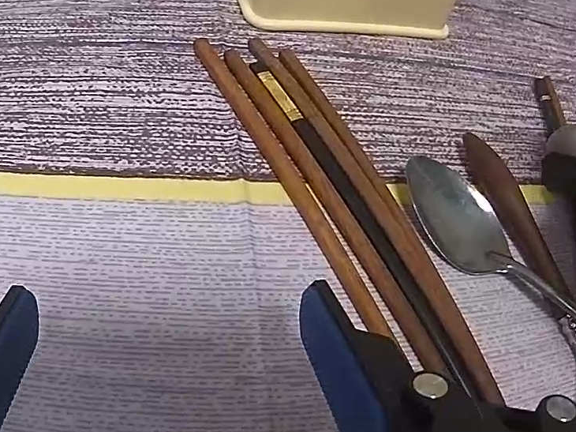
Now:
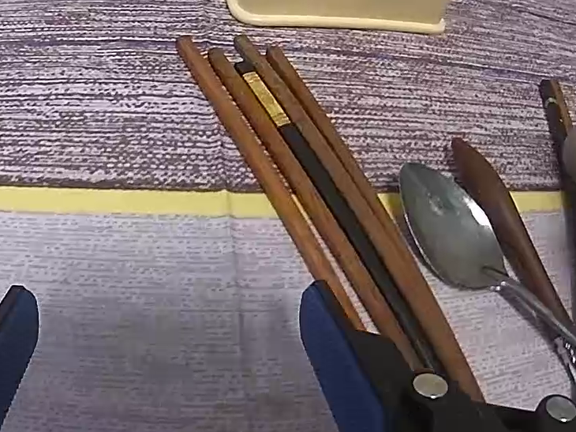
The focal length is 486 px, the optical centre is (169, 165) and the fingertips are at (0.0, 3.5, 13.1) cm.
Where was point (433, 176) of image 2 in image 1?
[439, 169]
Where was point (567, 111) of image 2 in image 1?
[562, 112]
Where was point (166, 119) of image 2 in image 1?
[185, 114]
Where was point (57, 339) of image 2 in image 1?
[84, 315]
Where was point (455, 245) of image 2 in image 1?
[462, 232]
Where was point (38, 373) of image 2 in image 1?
[64, 347]
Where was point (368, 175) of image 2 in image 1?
[377, 167]
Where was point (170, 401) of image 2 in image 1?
[192, 373]
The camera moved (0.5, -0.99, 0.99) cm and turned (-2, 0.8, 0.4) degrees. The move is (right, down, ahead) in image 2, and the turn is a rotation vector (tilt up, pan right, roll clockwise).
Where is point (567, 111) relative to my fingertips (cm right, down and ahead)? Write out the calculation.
Same point in image 1: (562, 112)
Lens distortion: too large to triangulate
Depth by eye ≈ 19.9 cm
Right of the camera ≈ 21.9 cm
Down from the camera ≈ -3.0 cm
Offset = (right, down, depth) - fingertips = (21.9, -3.0, 19.9) - (0.0, 3.5, 13.1) = (21.9, -6.5, 6.8) cm
Between the fingers? no
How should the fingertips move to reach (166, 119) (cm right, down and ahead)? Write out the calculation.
Same point in image 1: (185, 114)
Lens distortion: small
With the camera's turn undone = (185, 114) rotated by (2, -0.8, -0.4) degrees = (178, 97)
Disparity in y = 97 - 119 = -22 px
Pixels from centre = 97 - 165 = -68 px
Depth = (focal length · move down - pixels from centre · move ahead) / disparity = (486 · (-0.99) - (-68) · 0.99) / (-22) = (-481.14 - (-67.32)) / (-22) = -413.82 / (-22) = 18.8 cm
Right of the camera = (x - centre x) · depth / focal length = (166 - 169) · 18.8 / 486 = -0.1 cm
Down from the camera = (y - centre y) · depth / focal length = (119 - 165) · 18.8 / 486 = -1.8 cm
Offset = (right, down, depth) - fingertips = (-0.1, -1.8, 18.8) - (0.0, 3.5, 13.1) = (-0.1, -5.3, 5.7) cm
Between the fingers? no
